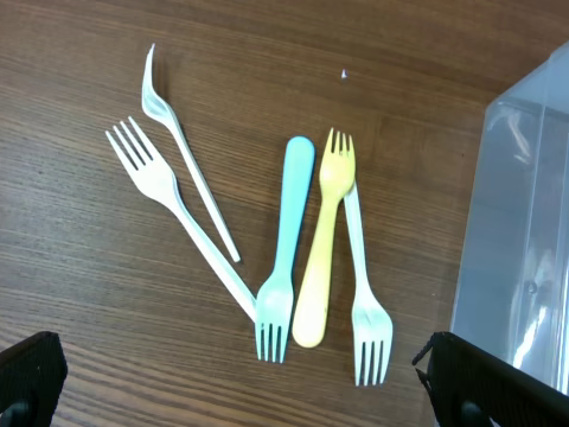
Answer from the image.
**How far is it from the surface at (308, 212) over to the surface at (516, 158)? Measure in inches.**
About 5.8 inches.

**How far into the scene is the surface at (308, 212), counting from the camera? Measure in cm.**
That's 28.3 centimeters.

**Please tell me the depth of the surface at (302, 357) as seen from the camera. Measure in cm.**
The camera is 26.0 centimeters from the surface at (302, 357).

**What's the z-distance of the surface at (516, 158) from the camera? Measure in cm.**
28.0 centimeters, roughly.

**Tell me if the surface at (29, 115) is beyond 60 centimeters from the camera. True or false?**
false

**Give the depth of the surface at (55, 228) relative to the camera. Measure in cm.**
Roughly 24.5 centimeters.

